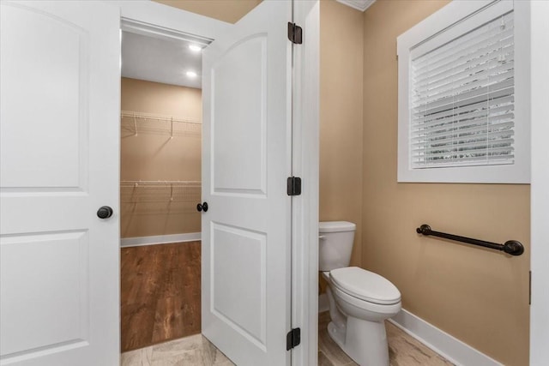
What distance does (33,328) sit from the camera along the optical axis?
1.26 metres

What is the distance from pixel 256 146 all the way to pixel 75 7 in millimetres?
1132

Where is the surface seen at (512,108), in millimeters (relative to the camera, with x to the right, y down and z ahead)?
(1219, -382, 1329)

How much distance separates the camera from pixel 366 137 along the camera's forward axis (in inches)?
87.8

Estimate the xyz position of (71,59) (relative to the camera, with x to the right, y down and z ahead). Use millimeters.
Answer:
(-1018, -620, 1303)

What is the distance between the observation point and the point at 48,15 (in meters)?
1.26

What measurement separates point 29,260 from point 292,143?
54.5 inches

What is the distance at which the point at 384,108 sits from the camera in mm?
2059

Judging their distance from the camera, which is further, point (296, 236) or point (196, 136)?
point (196, 136)

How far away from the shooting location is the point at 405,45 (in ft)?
6.12

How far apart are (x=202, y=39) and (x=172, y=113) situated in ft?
9.41

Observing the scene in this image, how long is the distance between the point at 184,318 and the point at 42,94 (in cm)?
172

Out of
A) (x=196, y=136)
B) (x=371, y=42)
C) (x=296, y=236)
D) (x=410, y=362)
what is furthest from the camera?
(x=196, y=136)

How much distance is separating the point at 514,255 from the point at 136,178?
432 centimetres

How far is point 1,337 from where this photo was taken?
47.6 inches

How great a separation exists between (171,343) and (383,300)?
1364mm

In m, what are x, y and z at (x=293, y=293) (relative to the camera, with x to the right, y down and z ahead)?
(0.09, 0.54, 1.26)

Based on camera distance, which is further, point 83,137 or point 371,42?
point 371,42

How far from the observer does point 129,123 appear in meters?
3.96

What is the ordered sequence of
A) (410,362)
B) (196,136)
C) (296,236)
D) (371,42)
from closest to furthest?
(296,236), (410,362), (371,42), (196,136)

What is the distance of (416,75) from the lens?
5.97 ft

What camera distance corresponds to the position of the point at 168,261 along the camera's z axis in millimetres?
3361

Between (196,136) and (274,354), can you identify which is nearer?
(274,354)
